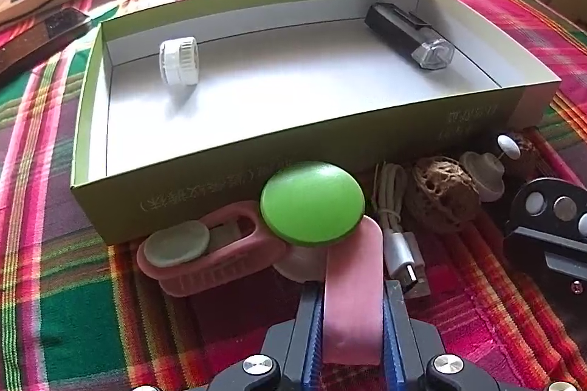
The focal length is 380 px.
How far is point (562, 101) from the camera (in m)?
0.24
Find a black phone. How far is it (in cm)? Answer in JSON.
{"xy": [58, 29], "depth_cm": 21.8}
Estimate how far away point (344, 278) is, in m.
0.11
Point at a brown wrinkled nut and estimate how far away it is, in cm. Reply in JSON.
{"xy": [442, 202], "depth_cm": 13.6}
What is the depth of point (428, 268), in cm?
14.1
